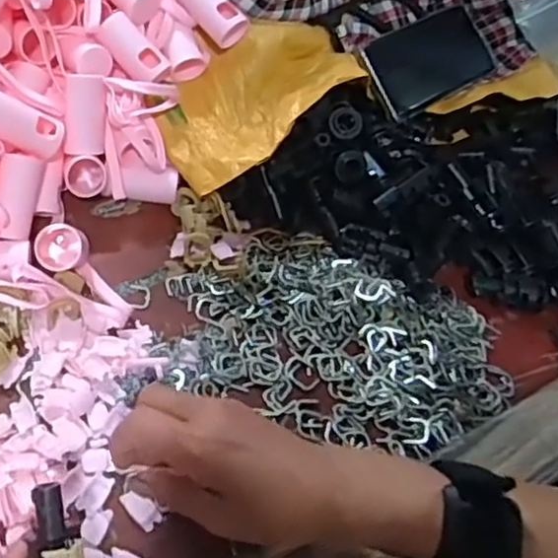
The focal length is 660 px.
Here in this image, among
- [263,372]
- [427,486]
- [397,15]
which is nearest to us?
[427,486]

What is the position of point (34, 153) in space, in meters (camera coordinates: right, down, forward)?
(-0.178, -0.091, 0.455)

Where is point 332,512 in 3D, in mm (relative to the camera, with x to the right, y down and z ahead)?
(22, 107, 339)

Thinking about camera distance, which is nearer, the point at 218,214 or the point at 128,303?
the point at 128,303

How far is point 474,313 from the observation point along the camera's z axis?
53.5 centimetres

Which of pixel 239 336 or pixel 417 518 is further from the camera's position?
pixel 239 336

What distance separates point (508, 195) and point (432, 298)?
11.3 cm

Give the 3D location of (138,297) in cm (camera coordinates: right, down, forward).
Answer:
(-10.4, 1.3, 48.4)

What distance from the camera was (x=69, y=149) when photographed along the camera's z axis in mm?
482

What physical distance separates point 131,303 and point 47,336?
2.62 inches

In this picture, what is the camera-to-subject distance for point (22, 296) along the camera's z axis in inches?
17.48

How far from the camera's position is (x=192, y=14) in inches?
20.08

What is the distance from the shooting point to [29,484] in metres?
0.380

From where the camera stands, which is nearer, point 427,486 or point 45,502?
point 45,502

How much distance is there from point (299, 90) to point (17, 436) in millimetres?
325

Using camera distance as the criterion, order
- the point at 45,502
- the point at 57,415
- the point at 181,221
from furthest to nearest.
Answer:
the point at 181,221, the point at 57,415, the point at 45,502

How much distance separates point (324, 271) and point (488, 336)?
12.6cm

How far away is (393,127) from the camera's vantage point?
1.894ft

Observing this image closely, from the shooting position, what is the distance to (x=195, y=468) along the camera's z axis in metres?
0.340

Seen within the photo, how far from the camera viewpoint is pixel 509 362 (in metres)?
0.525

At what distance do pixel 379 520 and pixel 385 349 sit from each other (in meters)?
0.173

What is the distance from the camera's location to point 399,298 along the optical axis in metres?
0.518

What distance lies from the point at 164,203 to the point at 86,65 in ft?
0.418
